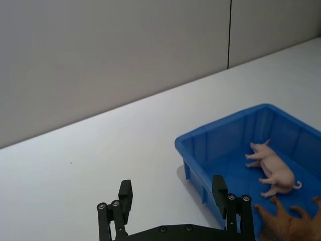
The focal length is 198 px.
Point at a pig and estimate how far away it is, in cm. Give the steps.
Location: (271, 168)
Edge pixels: (256, 143), (282, 193)
Size in pixels = √((282 - 256)² + (193 - 143)²) = 56 px
Actual size ≈ 8.0 cm
Distance from the camera = focal length · actual size / size in pixels = 198 · 8.0 / 56 = 28.3 cm
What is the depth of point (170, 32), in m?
0.483
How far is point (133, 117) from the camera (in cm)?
45.9
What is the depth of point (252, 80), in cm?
53.5
